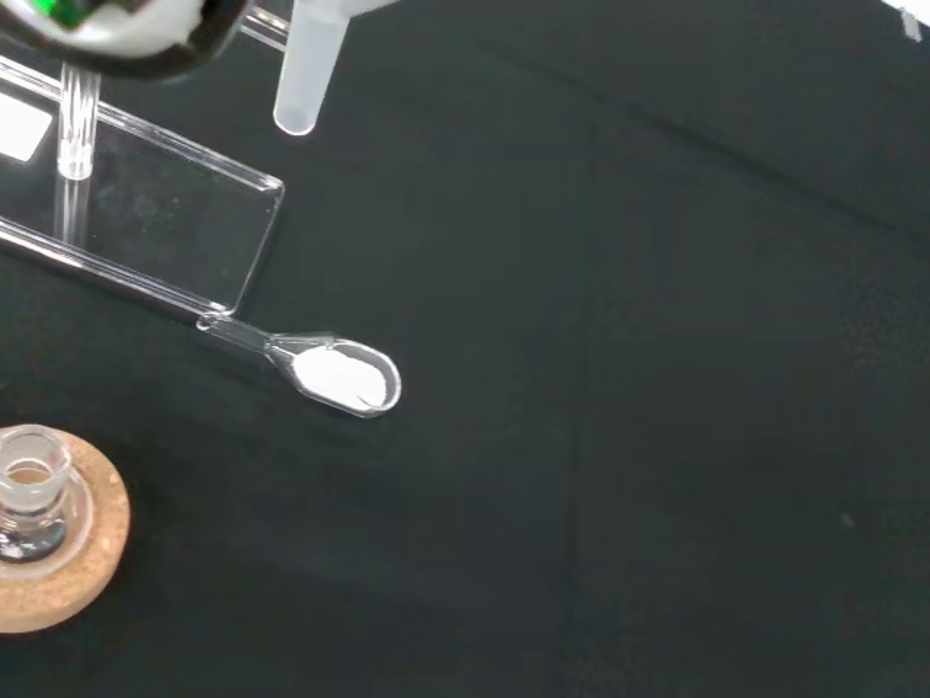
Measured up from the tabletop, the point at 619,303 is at 0 mm.
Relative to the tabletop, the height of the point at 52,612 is 23 mm.
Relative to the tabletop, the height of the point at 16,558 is 30 mm.
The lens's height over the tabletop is 411 mm.
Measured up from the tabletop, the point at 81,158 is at 18 mm.
